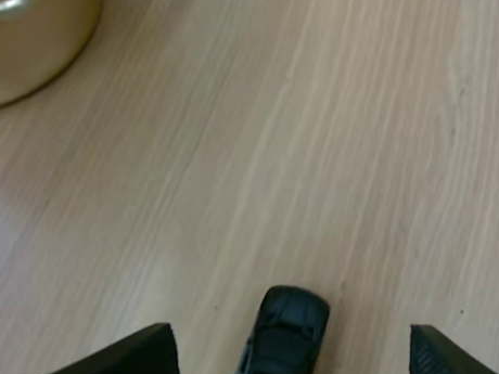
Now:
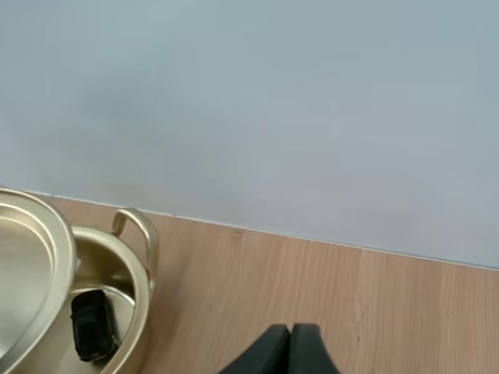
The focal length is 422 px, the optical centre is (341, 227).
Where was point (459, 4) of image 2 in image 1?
out of view
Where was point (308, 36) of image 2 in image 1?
out of view
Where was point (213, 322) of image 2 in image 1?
[186, 74]
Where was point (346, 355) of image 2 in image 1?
[429, 156]
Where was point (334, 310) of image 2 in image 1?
[411, 79]
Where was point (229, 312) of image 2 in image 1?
[217, 61]
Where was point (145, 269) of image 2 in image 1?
out of view
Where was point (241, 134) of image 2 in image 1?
out of view
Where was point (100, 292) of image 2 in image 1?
out of view
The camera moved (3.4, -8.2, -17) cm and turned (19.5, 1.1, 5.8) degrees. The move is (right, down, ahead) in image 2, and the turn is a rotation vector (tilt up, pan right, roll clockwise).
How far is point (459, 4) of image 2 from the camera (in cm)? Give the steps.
In image 1: out of view, so can't triangulate
Estimated depth ≈ 22.9 cm
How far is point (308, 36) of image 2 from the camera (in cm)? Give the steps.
In image 1: out of view, so can't triangulate
Estimated depth ≈ 25.9 cm
